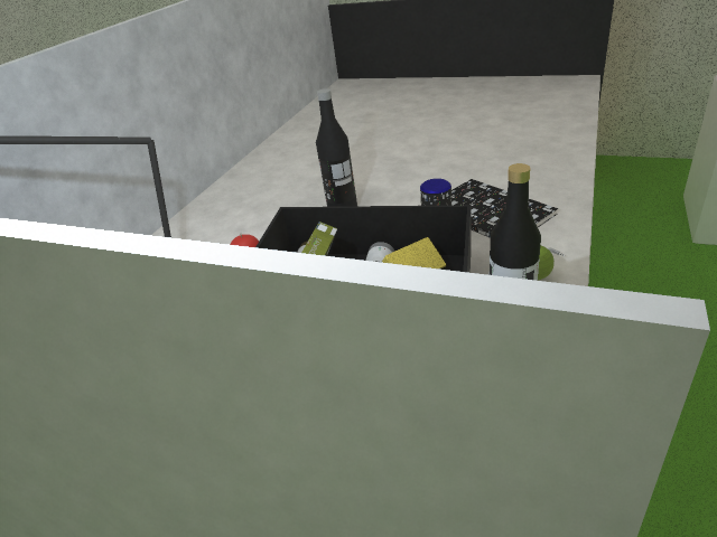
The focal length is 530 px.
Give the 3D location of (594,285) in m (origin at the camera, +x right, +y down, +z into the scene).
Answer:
(0.970, 0.071, 2.177)

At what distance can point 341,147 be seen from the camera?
47.47 inches

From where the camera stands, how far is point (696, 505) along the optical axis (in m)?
1.411

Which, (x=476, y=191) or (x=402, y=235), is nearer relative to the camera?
(x=402, y=235)

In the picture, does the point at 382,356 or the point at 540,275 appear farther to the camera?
the point at 540,275

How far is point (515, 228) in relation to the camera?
78.3 cm

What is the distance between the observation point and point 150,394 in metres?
0.428

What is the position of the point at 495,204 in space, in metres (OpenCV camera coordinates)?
(0.321, -0.151, 1.238)

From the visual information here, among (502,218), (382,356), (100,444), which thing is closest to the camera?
(382,356)

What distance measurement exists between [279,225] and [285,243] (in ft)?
0.163

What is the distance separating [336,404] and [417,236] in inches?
31.01

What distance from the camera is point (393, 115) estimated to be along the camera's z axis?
1833 mm

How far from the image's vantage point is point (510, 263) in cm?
80.7

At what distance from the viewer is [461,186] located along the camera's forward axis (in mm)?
1330

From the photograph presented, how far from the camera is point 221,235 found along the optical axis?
4.293 feet

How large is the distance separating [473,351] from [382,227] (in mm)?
845

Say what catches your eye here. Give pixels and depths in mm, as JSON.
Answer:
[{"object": "bottle", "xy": [334, 157], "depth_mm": 1213}]

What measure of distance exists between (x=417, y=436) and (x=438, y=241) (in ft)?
2.608
